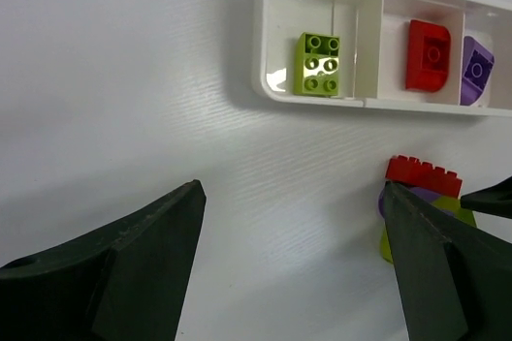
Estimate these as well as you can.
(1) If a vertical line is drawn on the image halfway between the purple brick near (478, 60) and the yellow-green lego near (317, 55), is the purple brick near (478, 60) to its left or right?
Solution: right
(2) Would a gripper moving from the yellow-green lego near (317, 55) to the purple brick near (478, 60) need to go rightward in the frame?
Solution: yes
